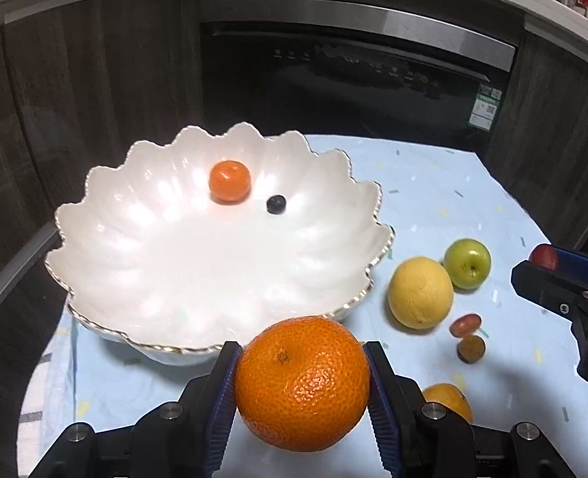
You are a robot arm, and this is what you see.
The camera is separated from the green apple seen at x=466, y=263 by 26.5 cm.
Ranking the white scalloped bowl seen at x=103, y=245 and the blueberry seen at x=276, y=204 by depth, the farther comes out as the blueberry.
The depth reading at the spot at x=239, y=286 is 26.8 cm.
